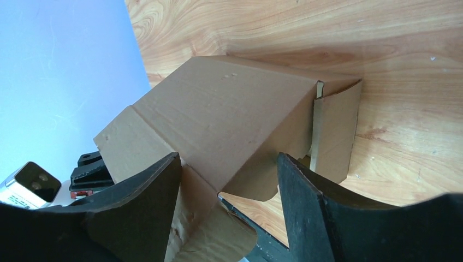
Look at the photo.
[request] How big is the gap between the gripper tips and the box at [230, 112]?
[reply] 1.4 inches
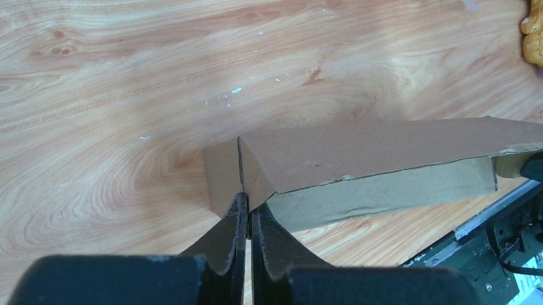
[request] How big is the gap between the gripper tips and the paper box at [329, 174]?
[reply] 1.8 inches
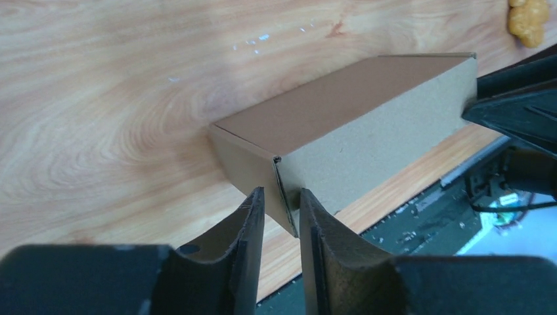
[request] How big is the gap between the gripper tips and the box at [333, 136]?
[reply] 1.6 inches
